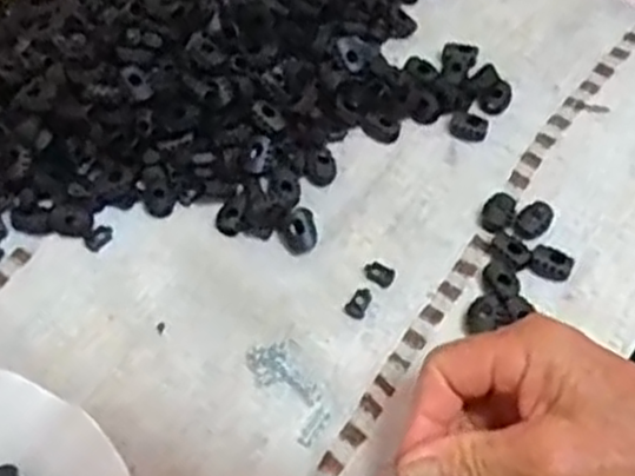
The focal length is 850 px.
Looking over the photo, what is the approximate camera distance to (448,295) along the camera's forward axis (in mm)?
439

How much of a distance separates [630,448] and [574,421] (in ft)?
0.069

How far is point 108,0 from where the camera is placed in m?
0.492

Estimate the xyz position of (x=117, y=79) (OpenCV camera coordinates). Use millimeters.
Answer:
(-107, -84, 454)

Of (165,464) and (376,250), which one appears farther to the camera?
(376,250)

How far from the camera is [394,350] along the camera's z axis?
0.423m

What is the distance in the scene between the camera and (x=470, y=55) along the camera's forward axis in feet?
1.722

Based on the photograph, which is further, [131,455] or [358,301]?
[358,301]

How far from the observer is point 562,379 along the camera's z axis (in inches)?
12.39

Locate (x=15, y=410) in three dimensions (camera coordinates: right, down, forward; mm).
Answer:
(-135, 77, 382)

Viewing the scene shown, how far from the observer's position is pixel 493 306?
1.403ft

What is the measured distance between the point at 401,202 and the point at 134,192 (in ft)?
0.480

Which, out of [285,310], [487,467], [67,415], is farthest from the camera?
[285,310]

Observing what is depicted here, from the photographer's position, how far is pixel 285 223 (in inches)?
17.96

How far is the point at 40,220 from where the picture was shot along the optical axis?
1.498 feet

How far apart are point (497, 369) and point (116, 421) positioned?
7.23 inches

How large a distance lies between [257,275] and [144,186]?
0.084 meters

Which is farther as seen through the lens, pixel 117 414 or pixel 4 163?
pixel 4 163

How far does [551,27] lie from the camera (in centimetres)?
54.8

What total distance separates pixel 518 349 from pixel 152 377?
0.183m

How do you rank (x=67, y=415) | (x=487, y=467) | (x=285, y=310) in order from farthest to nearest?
(x=285, y=310) > (x=67, y=415) > (x=487, y=467)

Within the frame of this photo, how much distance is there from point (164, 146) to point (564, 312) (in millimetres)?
231

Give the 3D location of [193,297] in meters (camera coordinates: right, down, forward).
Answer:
(-0.063, 0.031, 0.437)
